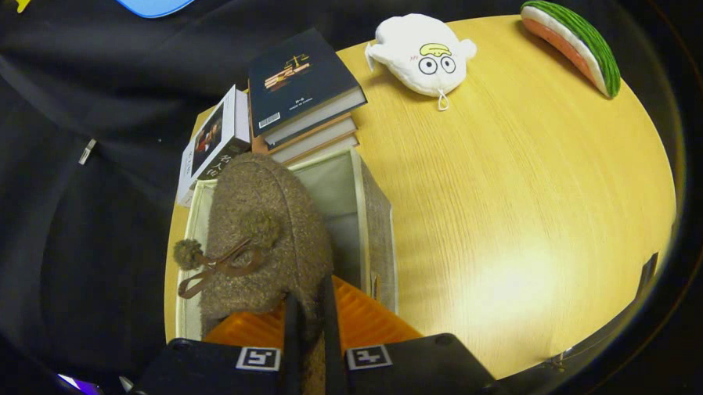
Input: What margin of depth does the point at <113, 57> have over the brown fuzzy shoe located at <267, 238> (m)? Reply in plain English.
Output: Taking the brown fuzzy shoe located at <267, 238> as the reference, the point at <113, 57> is farther away by 0.239 m.
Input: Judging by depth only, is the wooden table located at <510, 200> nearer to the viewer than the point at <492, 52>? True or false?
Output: True.
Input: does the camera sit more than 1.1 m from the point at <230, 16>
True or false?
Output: False.
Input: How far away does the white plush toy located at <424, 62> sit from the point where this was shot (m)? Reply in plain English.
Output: Relative to the camera, the white plush toy located at <424, 62> sits at a depth of 0.331 m.
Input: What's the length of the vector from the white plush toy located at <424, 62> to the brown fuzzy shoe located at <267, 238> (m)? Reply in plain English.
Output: The straight-line distance between the white plush toy located at <424, 62> and the brown fuzzy shoe located at <267, 238> is 0.367 m.
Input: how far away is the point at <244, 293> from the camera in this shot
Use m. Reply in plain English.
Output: The distance from the camera to the point at <244, 293> is 0.106 m.
